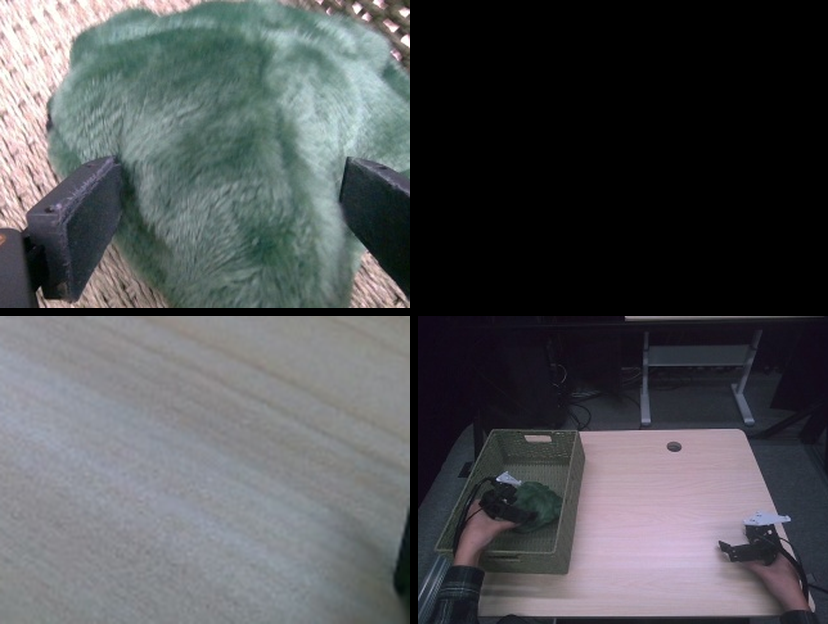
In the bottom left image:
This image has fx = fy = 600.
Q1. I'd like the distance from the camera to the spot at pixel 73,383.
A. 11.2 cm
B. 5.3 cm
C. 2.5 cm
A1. A. 11.2 cm

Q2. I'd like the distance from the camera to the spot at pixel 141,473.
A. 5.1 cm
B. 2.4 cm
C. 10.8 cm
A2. C. 10.8 cm

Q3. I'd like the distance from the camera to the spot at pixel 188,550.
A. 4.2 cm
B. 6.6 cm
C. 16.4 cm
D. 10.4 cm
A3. D. 10.4 cm

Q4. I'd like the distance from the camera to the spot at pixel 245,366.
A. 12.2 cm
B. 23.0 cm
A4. A. 12.2 cm

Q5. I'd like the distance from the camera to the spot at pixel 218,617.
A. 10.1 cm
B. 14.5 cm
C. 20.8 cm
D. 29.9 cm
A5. A. 10.1 cm

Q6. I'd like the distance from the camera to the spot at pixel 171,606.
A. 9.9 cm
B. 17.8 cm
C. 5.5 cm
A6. A. 9.9 cm

